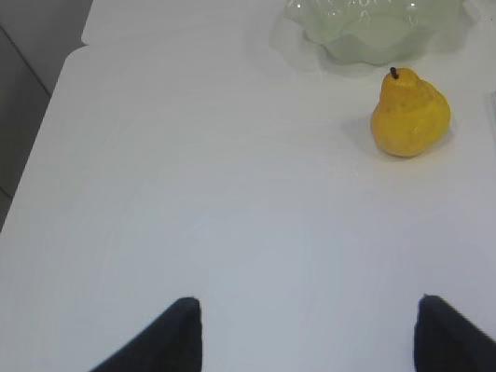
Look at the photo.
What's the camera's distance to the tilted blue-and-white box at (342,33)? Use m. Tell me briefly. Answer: No tilted blue-and-white box in view, so I can't say.
